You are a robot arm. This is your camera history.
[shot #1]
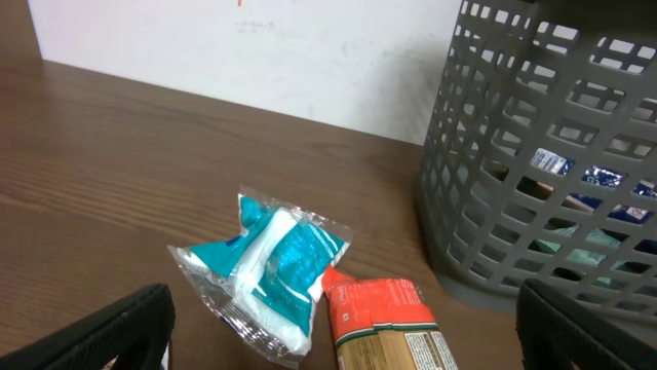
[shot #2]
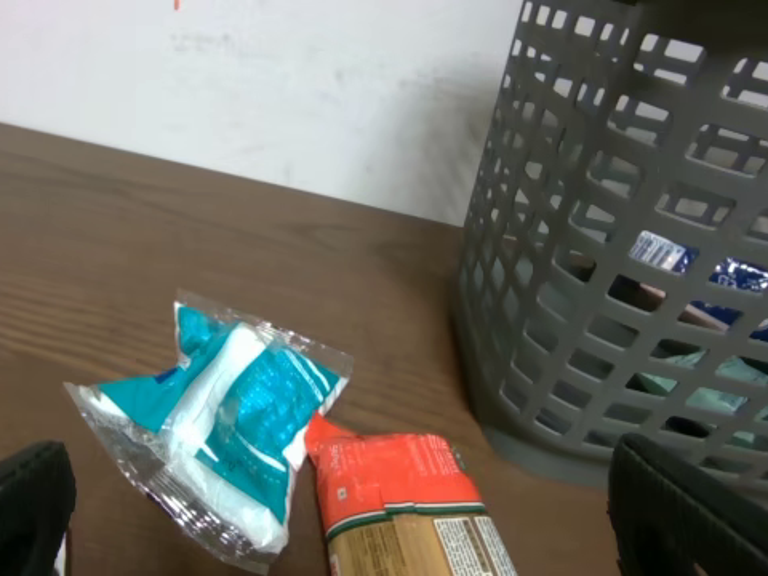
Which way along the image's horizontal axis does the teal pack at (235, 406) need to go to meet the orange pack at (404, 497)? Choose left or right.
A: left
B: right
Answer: B
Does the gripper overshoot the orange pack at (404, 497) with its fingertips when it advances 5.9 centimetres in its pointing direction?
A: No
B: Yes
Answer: A
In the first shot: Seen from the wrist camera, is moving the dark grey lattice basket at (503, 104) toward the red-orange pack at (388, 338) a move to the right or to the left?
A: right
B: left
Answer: B
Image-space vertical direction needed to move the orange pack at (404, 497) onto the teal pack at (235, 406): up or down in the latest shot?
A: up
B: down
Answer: A
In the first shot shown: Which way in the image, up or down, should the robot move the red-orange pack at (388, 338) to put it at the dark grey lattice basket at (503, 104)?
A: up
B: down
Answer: A
